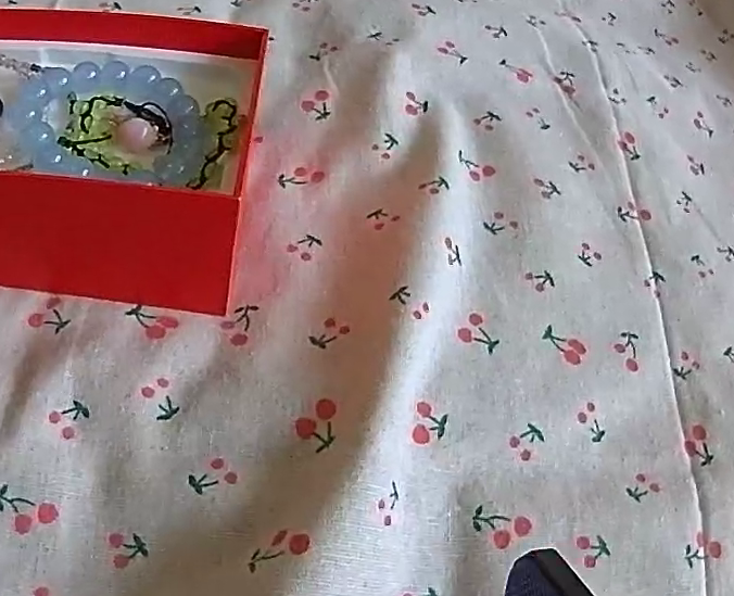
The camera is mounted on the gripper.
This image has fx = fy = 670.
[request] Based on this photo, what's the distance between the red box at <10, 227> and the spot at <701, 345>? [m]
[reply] About 0.262 m.
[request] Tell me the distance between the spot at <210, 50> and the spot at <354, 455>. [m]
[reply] Close to 0.156 m.
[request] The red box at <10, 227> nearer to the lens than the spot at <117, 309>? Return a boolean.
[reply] True
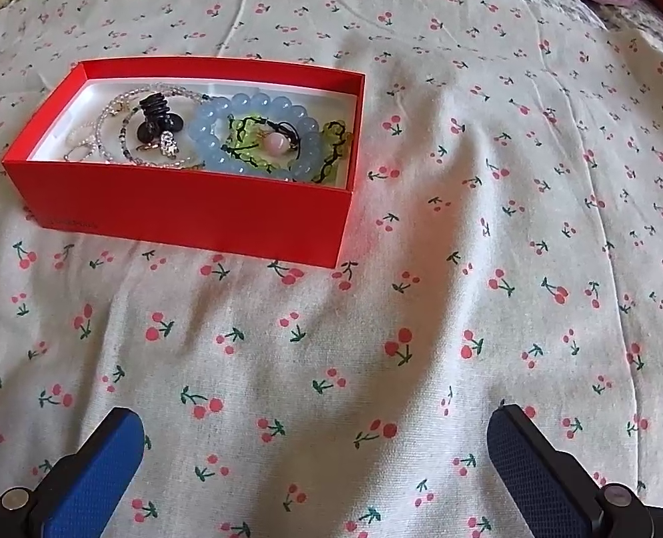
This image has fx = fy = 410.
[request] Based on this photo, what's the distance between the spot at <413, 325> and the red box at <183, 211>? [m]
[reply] About 0.116 m.
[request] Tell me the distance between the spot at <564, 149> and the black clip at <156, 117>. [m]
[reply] Close to 0.270 m.
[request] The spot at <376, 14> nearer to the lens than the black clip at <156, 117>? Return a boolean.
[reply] False
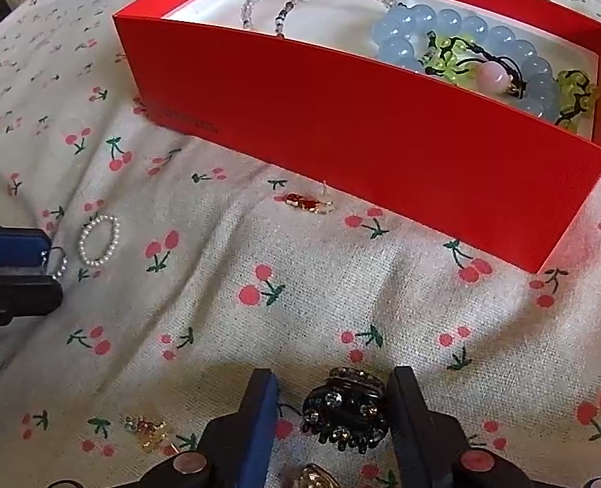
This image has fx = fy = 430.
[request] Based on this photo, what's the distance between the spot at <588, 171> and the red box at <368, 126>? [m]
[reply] About 0.063 m.
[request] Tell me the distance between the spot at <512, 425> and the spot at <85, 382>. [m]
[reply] Close to 0.130 m.
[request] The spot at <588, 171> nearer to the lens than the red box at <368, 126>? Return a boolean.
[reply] True
